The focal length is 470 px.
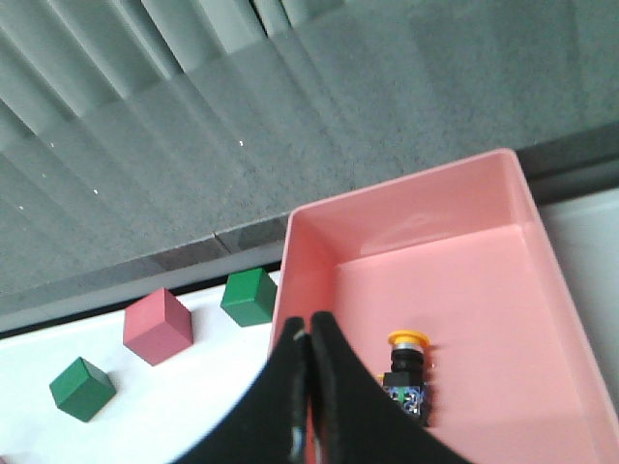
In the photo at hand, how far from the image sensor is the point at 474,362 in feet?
1.36

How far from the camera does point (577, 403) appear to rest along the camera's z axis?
1.170 feet

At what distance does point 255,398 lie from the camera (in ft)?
0.26

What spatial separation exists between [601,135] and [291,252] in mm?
307

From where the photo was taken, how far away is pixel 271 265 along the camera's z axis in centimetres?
61.3

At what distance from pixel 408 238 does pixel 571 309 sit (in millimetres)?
230

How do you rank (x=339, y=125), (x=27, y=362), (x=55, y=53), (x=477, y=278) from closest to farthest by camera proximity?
(x=477, y=278) < (x=339, y=125) < (x=27, y=362) < (x=55, y=53)

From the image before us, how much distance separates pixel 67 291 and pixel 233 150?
31.0 cm

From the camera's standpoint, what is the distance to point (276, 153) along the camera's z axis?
64.3 cm

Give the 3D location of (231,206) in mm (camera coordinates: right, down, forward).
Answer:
(-103, -20, 596)

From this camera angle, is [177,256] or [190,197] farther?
[190,197]

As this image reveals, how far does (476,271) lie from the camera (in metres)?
0.48

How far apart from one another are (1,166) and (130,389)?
2.958ft

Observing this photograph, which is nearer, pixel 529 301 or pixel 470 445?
pixel 470 445

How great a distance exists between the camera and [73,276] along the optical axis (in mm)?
653

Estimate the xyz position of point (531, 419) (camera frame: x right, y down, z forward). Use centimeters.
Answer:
(16.6, 15.0, 36.3)

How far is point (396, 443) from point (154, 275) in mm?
612

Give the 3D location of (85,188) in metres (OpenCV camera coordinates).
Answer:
(-0.405, -0.059, 0.850)

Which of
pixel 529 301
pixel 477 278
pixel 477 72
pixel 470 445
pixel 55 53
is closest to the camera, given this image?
pixel 470 445

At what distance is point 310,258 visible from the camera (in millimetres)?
517

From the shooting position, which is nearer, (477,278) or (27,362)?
(477,278)

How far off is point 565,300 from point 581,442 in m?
0.10

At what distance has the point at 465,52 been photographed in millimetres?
610
